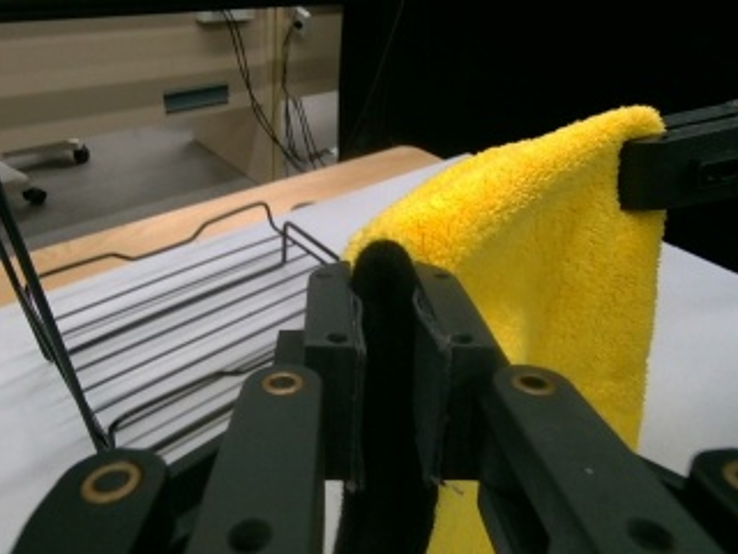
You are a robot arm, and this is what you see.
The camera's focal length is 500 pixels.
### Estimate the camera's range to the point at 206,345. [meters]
0.4

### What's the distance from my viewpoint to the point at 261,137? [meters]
1.7

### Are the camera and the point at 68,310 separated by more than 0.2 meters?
yes

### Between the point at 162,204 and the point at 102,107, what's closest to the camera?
point at 102,107

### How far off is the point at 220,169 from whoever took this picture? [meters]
1.9

